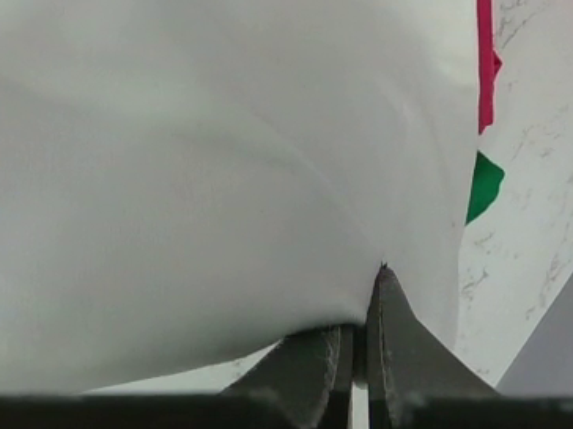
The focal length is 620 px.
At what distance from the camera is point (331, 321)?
0.107 meters

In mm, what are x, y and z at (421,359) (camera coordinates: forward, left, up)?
(88, -19, -21)

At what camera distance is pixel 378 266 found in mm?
144

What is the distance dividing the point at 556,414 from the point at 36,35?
0.208 m

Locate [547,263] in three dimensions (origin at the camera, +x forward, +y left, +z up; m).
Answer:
(0.443, -0.196, -0.037)

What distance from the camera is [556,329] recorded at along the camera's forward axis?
52.5 centimetres

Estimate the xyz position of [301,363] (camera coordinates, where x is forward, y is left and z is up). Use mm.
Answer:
(89, -2, -21)

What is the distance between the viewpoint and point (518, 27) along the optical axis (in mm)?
360

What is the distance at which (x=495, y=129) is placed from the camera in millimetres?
377

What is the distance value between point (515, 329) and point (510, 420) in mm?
454

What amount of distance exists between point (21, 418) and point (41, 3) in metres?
0.199

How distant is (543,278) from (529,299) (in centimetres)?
1.9

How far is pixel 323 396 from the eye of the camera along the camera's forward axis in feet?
0.247

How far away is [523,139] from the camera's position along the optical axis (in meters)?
0.391

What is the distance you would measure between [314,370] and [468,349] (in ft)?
1.231

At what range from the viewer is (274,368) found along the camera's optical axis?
88mm

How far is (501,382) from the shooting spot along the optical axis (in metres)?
0.467
